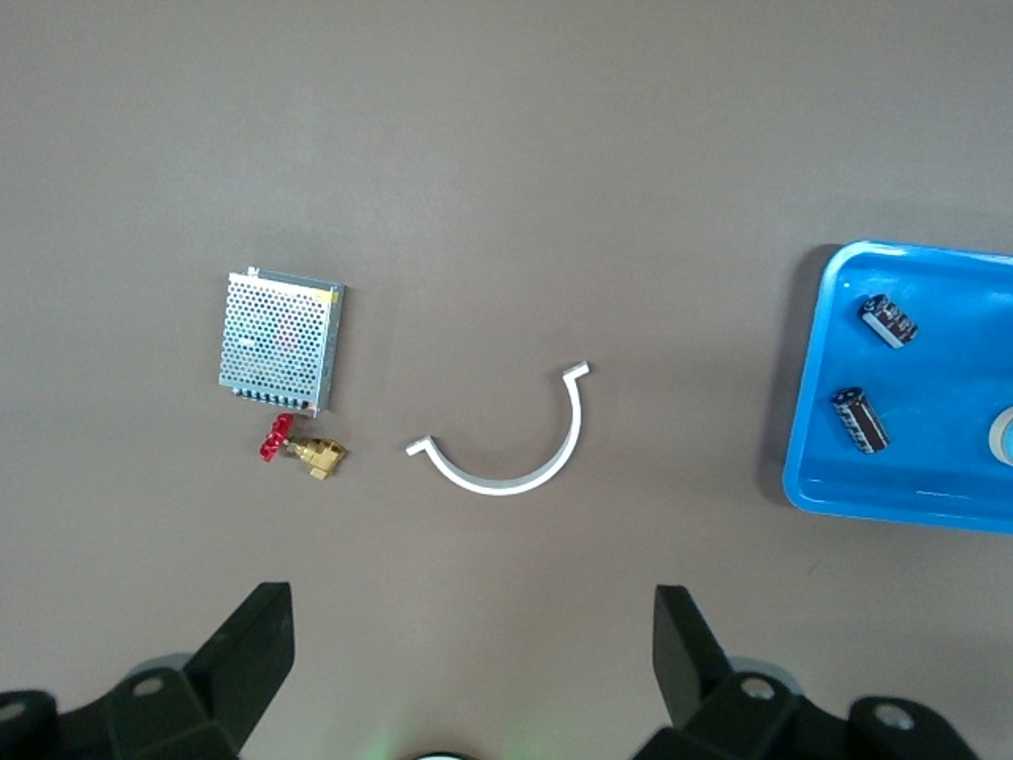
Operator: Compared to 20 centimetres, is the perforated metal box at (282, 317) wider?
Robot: No.
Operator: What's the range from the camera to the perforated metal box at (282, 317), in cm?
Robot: 57.9
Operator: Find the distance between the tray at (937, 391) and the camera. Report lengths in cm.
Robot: 60.4
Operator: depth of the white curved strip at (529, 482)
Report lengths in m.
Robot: 0.613
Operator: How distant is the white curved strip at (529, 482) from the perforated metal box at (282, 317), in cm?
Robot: 28.6
